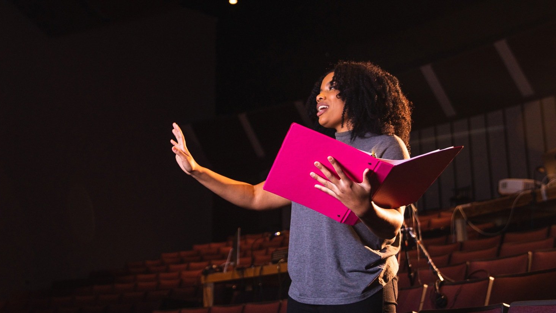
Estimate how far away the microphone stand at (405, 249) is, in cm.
285.0
